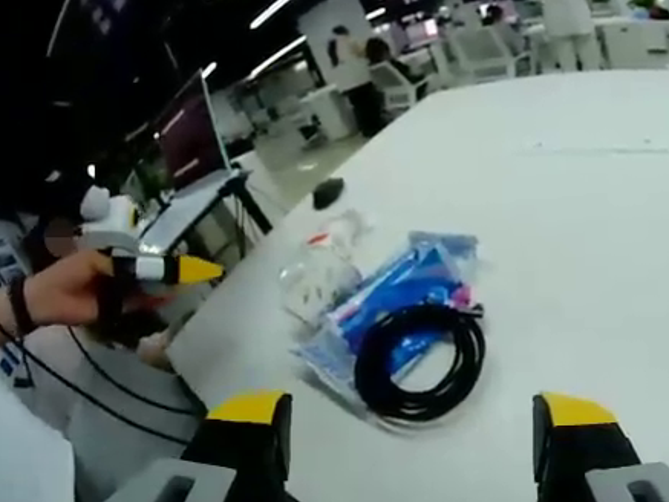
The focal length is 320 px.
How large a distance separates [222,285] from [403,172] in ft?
1.404

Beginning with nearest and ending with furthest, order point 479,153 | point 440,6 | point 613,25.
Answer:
point 479,153
point 613,25
point 440,6

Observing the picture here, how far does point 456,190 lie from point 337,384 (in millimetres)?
345

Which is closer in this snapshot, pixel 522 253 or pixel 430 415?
pixel 430 415

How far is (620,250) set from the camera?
0.755 ft

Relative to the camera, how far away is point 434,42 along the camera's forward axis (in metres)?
2.968

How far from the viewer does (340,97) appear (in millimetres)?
3729

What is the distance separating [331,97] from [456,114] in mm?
3357

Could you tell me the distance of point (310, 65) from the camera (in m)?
4.352

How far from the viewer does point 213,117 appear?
602mm

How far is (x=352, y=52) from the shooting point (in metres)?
2.843

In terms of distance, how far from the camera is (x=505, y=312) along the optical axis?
264 millimetres

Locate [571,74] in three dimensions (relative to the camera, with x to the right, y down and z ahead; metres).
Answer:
(0.703, -0.562, 0.693)

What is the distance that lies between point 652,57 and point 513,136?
116.26 inches

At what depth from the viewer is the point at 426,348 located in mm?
276

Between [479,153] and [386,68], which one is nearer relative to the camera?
[479,153]

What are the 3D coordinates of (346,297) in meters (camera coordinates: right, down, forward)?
(0.013, 0.052, 0.360)

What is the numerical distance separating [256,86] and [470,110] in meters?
4.700

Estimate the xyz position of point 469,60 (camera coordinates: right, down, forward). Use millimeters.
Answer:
(1137, -1747, 2385)

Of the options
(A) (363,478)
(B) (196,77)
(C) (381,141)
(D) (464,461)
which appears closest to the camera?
(D) (464,461)

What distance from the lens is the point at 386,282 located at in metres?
0.340

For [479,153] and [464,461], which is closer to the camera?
[464,461]

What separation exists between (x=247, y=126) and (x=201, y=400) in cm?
499.8
